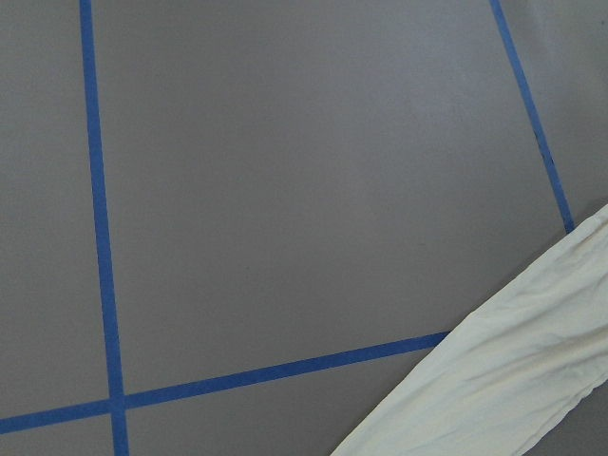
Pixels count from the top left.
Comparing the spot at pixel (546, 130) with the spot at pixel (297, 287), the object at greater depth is the spot at pixel (546, 130).
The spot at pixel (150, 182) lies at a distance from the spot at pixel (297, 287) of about 147 mm.
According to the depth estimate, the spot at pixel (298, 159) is 383 mm from the camera.
